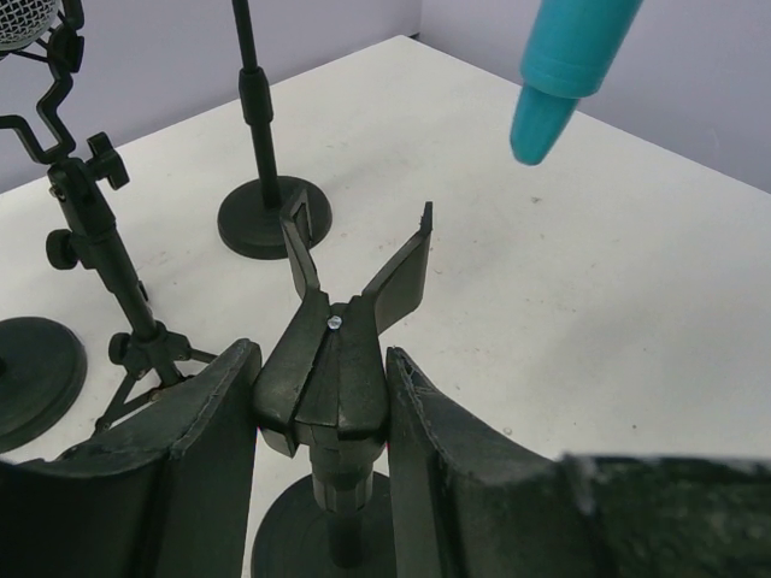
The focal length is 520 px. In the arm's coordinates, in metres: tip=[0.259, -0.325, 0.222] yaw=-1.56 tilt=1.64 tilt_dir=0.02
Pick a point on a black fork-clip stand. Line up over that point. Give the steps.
Black fork-clip stand: at (340, 349)
Going straight down, the gripper lands at: (323, 354)
Gap right in the image ~ 0.005 m
Gap up in the image ~ -0.007 m
Image right, in the arm's axes = (cos(yaw), sin(yaw)) = (cos(-1.56), sin(-1.56)) = (0.011, -1.000)
Image up, in the arm's axes = (-sin(yaw), cos(yaw)) = (1.000, 0.011)
Move = gap right * image right + gap up * image up = 0.005 * (0.011, -1.000) + (-0.007) * (1.000, 0.011) = (-0.007, -0.005) m
New position = tip + move = (0.259, -0.325) + (-0.007, -0.005) = (0.252, -0.330) m
Length of the move = sqrt((-0.007)**2 + (-0.005)**2) = 0.009 m
Already lined up (within 0.02 m)? 0.009 < 0.02, so yes
